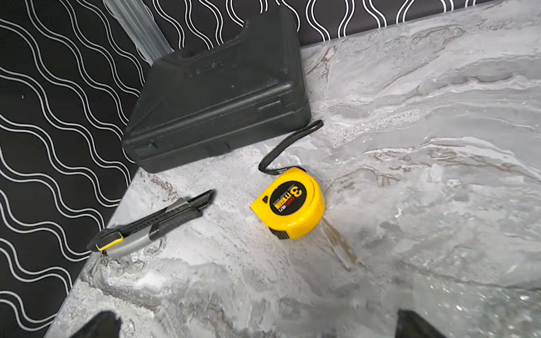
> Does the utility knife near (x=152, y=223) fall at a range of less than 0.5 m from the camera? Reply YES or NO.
YES
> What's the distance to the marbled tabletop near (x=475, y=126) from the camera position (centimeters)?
It's about 26.2 cm away.
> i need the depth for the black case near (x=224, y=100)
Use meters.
It's roughly 0.324 m from the lens.
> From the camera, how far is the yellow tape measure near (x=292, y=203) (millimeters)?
Around 249 mm.
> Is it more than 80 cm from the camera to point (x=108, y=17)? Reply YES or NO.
NO
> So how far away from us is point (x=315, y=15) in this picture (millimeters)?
438 mm, roughly.
